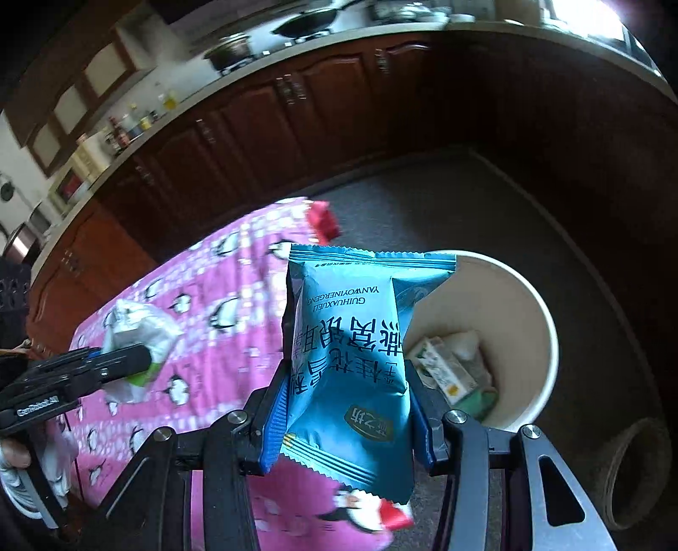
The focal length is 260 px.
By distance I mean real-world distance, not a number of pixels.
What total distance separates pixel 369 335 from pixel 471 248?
95.5 cm

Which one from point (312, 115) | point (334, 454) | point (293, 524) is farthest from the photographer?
point (312, 115)

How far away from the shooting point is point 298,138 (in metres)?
1.065

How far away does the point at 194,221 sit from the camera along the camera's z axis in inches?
49.95

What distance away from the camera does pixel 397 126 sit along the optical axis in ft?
3.594

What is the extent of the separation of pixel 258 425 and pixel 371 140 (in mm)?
1385

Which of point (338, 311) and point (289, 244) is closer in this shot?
point (338, 311)

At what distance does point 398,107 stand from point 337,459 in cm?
139.6

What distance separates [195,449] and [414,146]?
1.513 metres

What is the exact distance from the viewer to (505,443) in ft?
0.213

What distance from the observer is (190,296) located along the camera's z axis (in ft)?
1.150

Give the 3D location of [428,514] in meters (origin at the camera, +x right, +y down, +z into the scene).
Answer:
(0.228, 0.556, 0.487)

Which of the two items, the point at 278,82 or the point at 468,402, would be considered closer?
the point at 468,402

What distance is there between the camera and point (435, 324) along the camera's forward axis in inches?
19.22

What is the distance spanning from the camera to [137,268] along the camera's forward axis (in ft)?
3.957

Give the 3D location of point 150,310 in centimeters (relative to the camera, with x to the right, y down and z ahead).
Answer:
(-13.4, 0.6, 14.9)

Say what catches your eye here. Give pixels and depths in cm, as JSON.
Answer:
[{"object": "blue snack packet", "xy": [348, 339], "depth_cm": 10.1}, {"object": "part-filled bin", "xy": [529, 322], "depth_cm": 29.6}]

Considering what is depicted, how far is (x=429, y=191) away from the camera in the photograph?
112.9 centimetres
